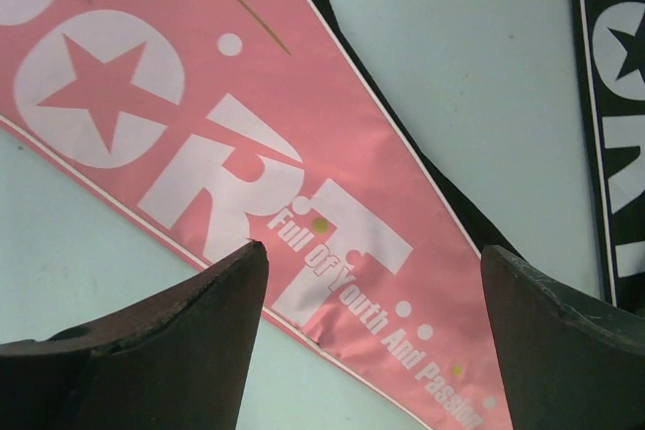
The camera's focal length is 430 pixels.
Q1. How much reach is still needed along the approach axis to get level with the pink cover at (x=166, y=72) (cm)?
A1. 16.3 centimetres.

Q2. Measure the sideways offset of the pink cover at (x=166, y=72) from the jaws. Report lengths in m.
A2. 0.136 metres left.

